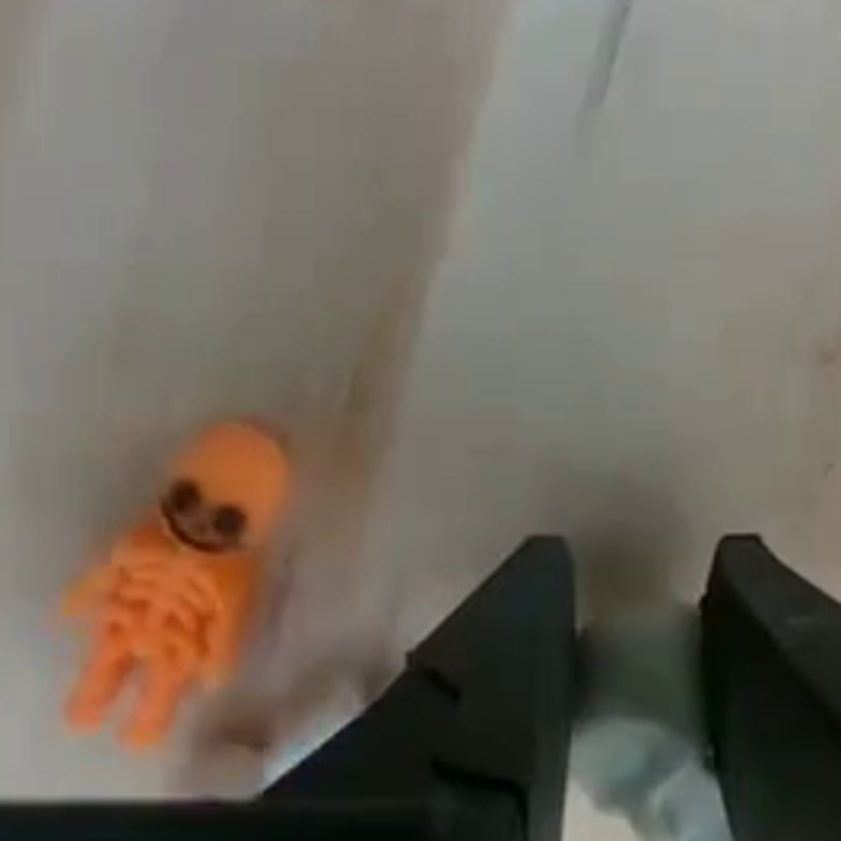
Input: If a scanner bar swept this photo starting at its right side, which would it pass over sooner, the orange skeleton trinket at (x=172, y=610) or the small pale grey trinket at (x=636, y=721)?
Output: the small pale grey trinket
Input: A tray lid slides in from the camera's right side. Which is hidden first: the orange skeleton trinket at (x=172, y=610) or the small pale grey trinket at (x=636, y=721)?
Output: the small pale grey trinket
